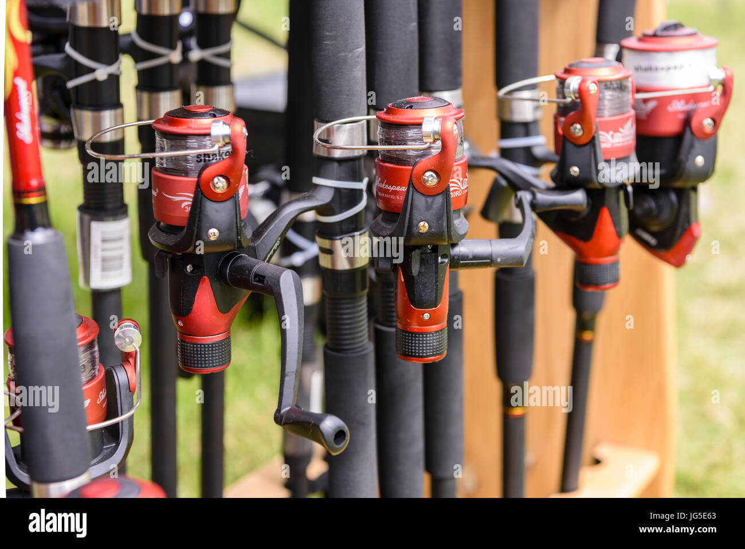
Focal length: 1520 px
Distance of the black and red spinning reel at 223,251 relative to the white cable tie at 343,186?
a. 50 millimetres b. 27 millimetres c. 90 millimetres d. 15 millimetres
c
Estimate how far the black plastic rod butt at 47,355 lies from the reel handle at 290,346 in the physical scene.
a. 131 millimetres b. 35 millimetres c. 68 millimetres d. 251 millimetres
a
Range to the black and red spinning reel at 223,251?
a. 507 millimetres b. 752 millimetres
b
How far is the surface at 654,223 from where the picture was taken?
a. 2044 millimetres b. 4403 millimetres c. 948 millimetres
c
The surface at 408,298 is less than 340 millimetres from camera, true?
a. No b. Yes
a
How far does the camera sit from the white cable tie at 343,186?
a. 1272 millimetres b. 1995 millimetres c. 811 millimetres d. 517 millimetres
c
